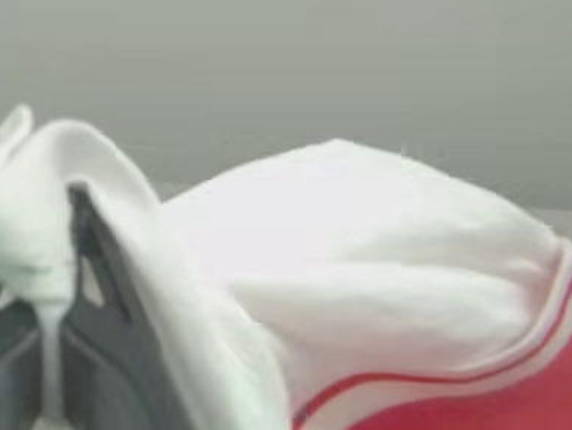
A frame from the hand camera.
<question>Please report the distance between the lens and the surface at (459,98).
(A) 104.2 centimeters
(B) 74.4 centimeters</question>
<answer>(B) 74.4 centimeters</answer>
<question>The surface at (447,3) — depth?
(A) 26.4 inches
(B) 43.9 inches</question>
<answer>(A) 26.4 inches</answer>
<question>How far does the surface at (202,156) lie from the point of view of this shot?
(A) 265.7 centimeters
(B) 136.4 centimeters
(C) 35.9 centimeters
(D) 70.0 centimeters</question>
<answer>(D) 70.0 centimeters</answer>
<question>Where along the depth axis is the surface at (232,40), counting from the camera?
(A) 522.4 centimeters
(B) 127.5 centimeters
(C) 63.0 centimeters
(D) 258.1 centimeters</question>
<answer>(C) 63.0 centimeters</answer>
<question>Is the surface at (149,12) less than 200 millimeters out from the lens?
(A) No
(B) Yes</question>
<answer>(A) No</answer>
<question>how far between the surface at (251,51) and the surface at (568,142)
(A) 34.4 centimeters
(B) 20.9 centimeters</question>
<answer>(A) 34.4 centimeters</answer>
